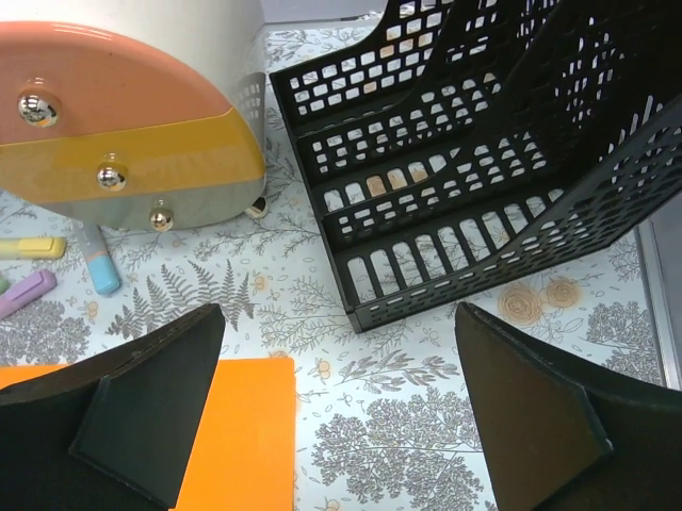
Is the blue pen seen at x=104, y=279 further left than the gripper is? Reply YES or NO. YES
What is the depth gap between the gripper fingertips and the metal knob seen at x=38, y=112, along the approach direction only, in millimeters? approximately 149 millimeters
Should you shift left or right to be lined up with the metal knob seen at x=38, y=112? left
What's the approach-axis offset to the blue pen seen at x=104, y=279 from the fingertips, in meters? approximately 0.18 meters
